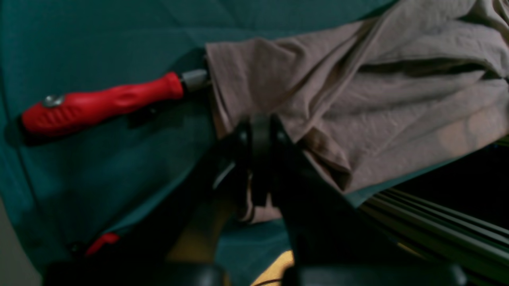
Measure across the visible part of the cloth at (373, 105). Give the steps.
Real size ~ 16.1 cm
Edges: (355, 22), (390, 179)
Apparent size = sqrt((390 - 355)**2 + (179 - 22)**2) = 161 px
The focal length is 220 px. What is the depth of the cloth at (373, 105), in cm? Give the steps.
Distance = focal length * real size / apparent size = 220 * 16.1 / 161 = 22.0 cm
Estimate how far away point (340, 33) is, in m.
0.170
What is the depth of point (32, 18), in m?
0.110
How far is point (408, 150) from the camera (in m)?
0.239
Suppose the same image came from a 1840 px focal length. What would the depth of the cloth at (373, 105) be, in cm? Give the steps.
Distance = focal length * real size / apparent size = 1840 * 16.1 / 161 = 184.0 cm
